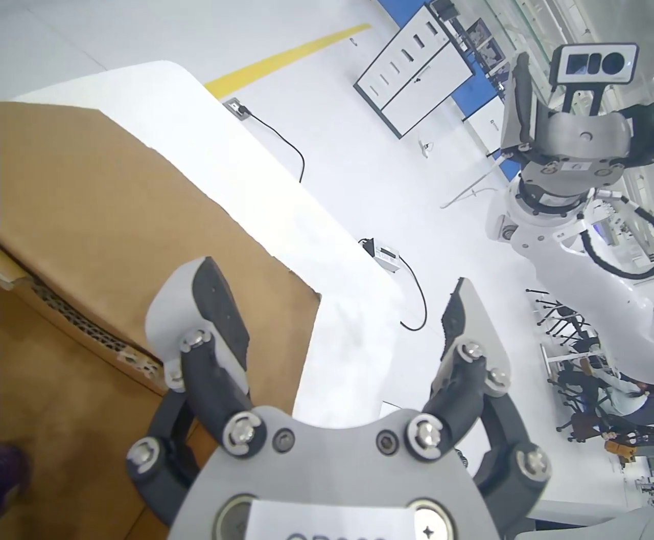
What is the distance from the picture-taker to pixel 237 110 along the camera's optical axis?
52.59 inches

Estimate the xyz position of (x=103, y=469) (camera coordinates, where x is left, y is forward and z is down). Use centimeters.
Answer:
(17.6, 17.0, 15.4)

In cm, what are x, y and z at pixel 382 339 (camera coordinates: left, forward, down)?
(-9.3, 43.7, 12.4)

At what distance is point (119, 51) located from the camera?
95.9 centimetres

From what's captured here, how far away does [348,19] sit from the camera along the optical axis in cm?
278.1

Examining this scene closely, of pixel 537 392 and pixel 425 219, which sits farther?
pixel 537 392

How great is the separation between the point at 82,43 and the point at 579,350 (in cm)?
569.0

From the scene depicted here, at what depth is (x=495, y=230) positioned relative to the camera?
1.057 feet

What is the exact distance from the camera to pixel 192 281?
0.091 metres

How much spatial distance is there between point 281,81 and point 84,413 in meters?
2.068

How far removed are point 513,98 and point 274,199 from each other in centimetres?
31.9

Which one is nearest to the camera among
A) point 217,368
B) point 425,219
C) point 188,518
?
point 188,518

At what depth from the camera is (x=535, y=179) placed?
21.0 centimetres

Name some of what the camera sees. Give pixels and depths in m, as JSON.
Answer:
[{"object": "white sticker", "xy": [333, 526], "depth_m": 0.045}]

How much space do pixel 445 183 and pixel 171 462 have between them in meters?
3.483

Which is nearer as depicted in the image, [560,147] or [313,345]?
[560,147]

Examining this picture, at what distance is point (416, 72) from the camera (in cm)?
210.2

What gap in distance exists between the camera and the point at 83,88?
259mm
